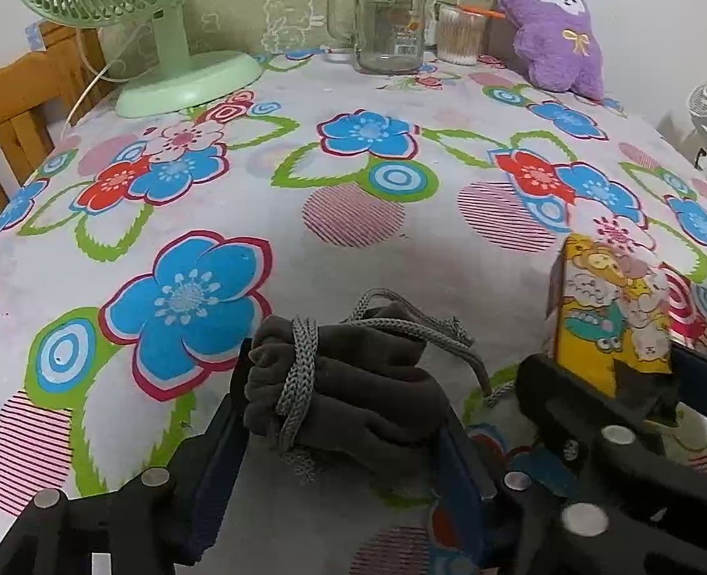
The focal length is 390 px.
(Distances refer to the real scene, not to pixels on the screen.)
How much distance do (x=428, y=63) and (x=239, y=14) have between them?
0.834 ft

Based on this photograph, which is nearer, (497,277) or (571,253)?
(571,253)

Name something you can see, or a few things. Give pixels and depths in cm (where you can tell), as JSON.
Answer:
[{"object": "dark grey drawstring pouch", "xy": [349, 386], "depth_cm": 9.8}, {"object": "cotton swab jar", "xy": [458, 32], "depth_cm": 38.9}, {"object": "floral tablecloth", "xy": [361, 192], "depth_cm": 21.3}, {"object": "glass mason jar", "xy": [389, 16]}]

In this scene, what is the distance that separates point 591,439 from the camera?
69 millimetres

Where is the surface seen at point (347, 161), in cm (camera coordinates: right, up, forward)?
(-0.3, 8.0, 23.7)

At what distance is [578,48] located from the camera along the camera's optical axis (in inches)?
13.47

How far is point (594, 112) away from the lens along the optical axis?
348mm

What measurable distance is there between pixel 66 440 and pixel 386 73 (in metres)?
0.41

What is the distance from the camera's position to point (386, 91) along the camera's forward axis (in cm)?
32.9

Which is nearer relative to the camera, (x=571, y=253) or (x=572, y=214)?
(x=571, y=253)

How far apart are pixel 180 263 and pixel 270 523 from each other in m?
0.13

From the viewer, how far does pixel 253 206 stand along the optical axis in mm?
206

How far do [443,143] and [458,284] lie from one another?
137 mm

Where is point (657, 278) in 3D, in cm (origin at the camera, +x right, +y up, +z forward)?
(12.2, 0.5, 11.9)

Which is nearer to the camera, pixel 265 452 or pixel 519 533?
pixel 519 533

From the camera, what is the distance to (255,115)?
29.3 cm

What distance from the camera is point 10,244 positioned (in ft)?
0.64

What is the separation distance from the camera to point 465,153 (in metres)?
0.25
